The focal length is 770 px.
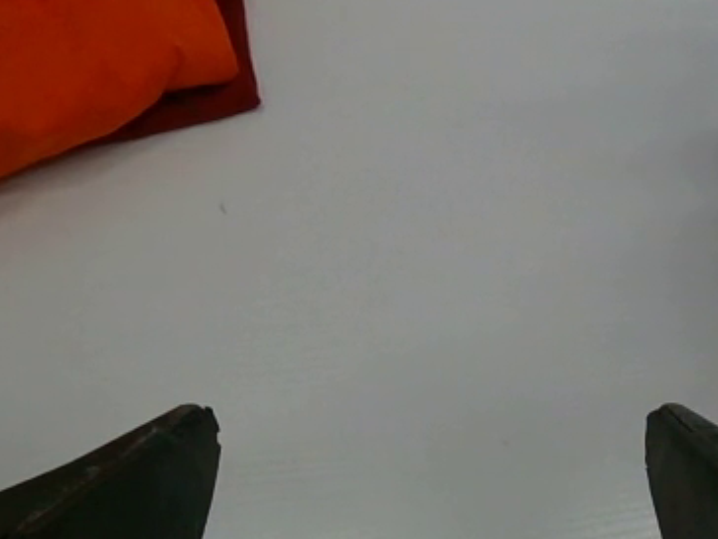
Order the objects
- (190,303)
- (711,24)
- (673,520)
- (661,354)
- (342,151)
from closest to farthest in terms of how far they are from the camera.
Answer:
(673,520) < (661,354) < (190,303) < (342,151) < (711,24)

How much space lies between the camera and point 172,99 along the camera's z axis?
1.546 feet

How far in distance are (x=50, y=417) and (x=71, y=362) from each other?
29 mm

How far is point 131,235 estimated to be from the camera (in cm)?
43.5

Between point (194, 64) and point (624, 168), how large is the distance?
249mm

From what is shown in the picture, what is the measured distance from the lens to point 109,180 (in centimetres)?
45.4

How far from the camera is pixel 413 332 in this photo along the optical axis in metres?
0.395

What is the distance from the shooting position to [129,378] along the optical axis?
0.393 meters

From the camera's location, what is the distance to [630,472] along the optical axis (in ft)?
1.146

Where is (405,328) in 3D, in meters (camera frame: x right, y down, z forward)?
(0.024, 0.031, 0.396)

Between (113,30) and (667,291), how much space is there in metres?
0.327

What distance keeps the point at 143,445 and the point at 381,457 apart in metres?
0.253

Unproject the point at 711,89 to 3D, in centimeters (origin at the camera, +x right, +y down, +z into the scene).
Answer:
(21.9, -11.3, 46.6)

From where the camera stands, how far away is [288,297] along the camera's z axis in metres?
0.410

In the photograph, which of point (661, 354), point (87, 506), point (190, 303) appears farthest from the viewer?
point (190, 303)

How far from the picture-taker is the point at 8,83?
42.3 cm

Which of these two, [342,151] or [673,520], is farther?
[342,151]

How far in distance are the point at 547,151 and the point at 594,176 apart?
3.2 cm

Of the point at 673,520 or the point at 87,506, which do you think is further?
the point at 673,520

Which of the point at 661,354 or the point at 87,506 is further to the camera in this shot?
the point at 661,354

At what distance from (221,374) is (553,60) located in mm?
279

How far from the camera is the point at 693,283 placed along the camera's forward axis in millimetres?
398

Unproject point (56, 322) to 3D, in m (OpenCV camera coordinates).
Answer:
(-0.151, 0.028, 0.411)
